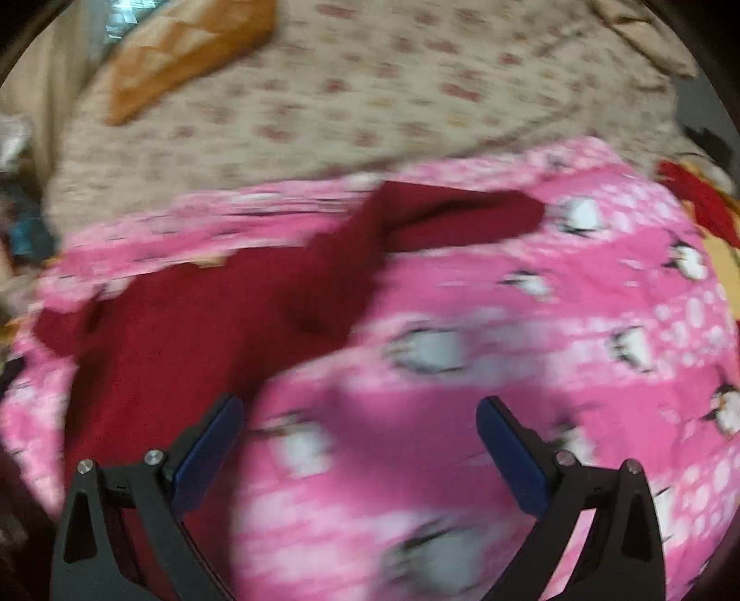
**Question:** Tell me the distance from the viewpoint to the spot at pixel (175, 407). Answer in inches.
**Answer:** 7.8

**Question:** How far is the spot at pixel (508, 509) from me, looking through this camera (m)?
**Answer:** 0.107

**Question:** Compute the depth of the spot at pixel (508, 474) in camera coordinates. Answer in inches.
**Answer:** 2.9

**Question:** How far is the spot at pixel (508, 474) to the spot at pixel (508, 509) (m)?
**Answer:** 0.064

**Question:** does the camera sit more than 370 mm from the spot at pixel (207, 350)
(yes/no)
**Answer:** No

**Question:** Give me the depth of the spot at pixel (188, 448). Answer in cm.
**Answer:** 7.0

